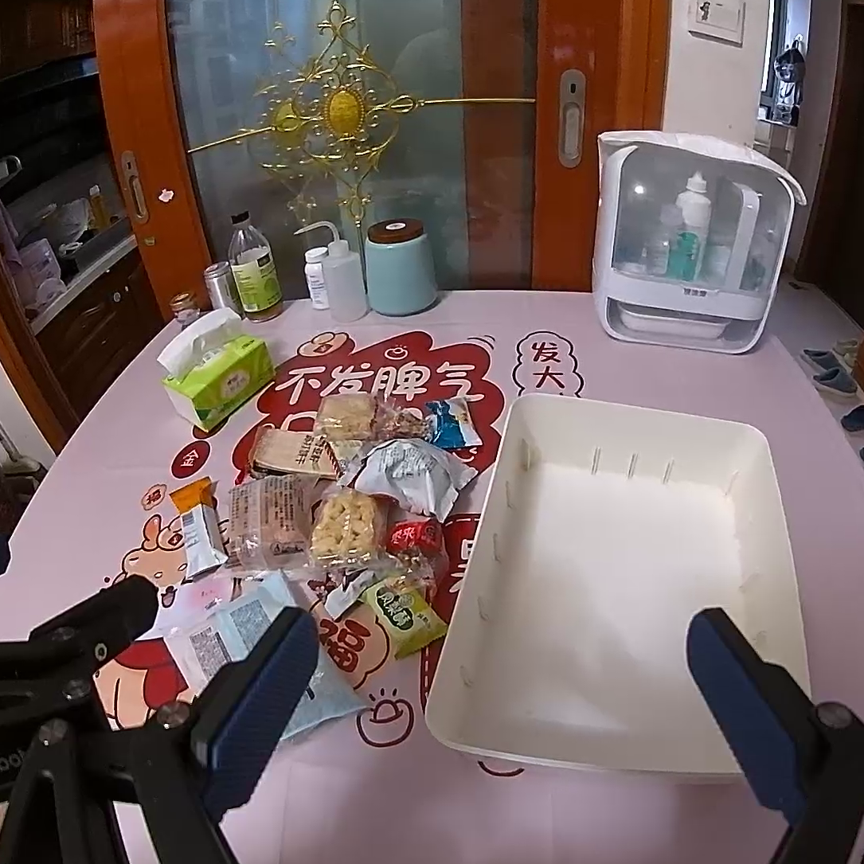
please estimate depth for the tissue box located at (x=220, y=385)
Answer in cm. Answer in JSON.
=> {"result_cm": 54}
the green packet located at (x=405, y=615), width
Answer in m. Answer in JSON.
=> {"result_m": 0.04}
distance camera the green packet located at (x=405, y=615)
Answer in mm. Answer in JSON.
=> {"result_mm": 379}
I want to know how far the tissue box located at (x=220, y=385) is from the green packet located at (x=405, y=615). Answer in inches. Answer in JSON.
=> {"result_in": 16}
